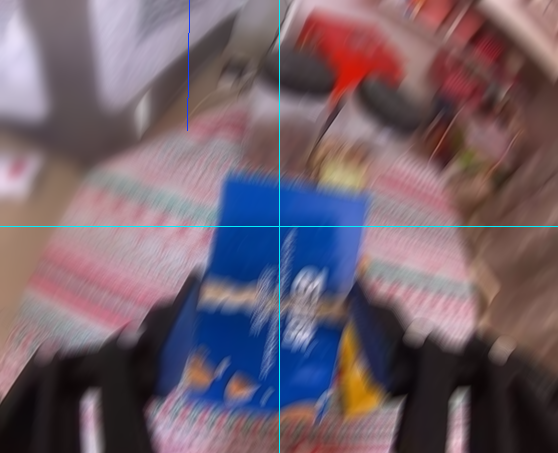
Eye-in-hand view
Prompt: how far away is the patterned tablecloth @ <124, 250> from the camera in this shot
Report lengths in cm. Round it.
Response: 30cm

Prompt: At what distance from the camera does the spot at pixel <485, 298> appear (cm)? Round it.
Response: 80cm

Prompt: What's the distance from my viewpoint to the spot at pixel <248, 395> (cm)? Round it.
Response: 10cm

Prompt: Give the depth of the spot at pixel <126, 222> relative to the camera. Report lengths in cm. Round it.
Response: 31cm

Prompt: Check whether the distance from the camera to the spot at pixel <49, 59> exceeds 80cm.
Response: No

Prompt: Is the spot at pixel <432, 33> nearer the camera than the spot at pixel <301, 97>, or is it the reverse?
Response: The spot at pixel <301, 97>

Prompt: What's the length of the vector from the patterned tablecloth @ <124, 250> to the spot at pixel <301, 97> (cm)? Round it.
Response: 25cm

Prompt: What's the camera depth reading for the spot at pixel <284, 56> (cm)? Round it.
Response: 31cm

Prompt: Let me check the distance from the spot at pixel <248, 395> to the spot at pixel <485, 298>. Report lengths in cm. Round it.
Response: 100cm

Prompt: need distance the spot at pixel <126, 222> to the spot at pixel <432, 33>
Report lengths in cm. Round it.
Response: 120cm

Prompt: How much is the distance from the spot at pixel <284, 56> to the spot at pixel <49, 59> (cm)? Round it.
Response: 38cm

